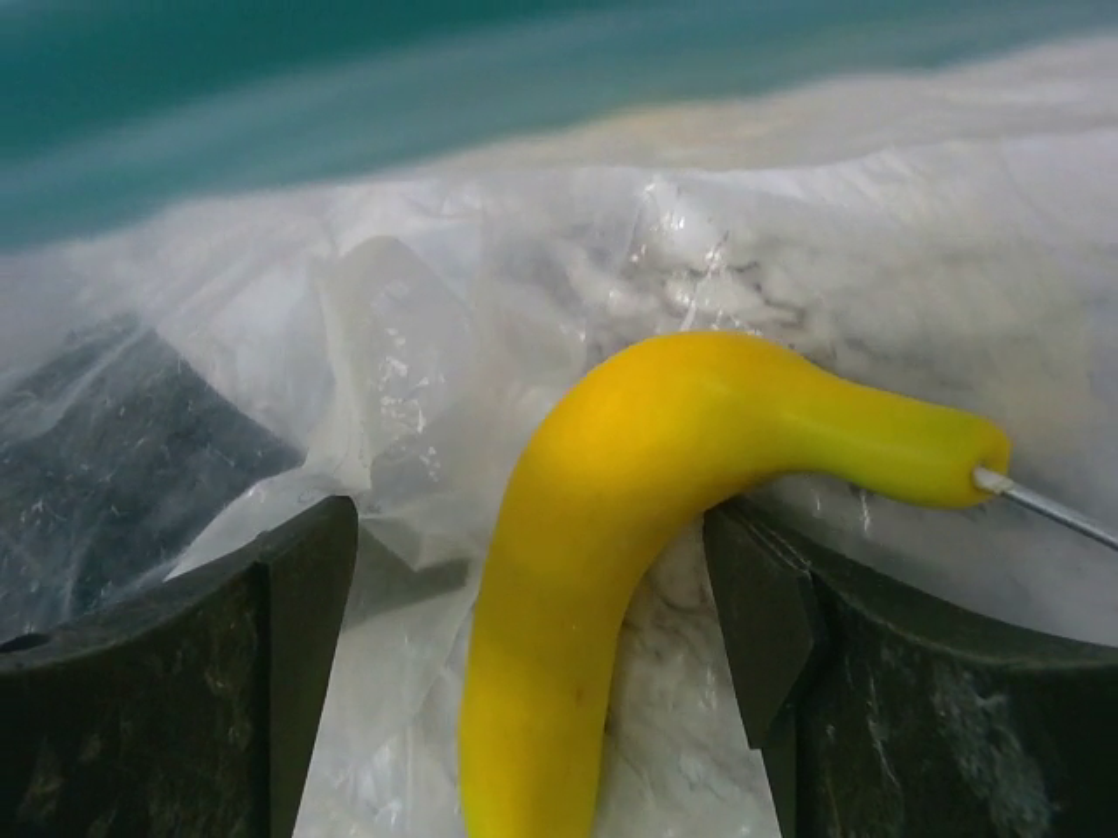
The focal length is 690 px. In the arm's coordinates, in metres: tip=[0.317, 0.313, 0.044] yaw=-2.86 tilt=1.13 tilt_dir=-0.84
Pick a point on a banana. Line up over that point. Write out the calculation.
Banana: at (594, 575)
Where the gripper would land: (530, 506)
Gap right in the image ≈ 0.016 m
Gap up in the image ≈ -0.014 m
Image right, in the arm's axes = (cos(yaw), sin(yaw)) = (cos(-2.86), sin(-2.86)) = (-0.961, -0.278)
Image up, in the arm's axes = (-sin(yaw), cos(yaw)) = (0.278, -0.961)
Move = gap right × image right + gap up × image up = 0.016 × (-0.961, -0.278) + (-0.014) × (0.278, -0.961) = (-0.019, 0.009) m
Target = tip + move = (0.317, 0.313) + (-0.019, 0.009) = (0.298, 0.322) m
Length of the move = √((-0.019)² + 0.009²) = 0.021 m
Lined up before the move (within 0.02 m)? 0.021 ≥ 0.02, so no
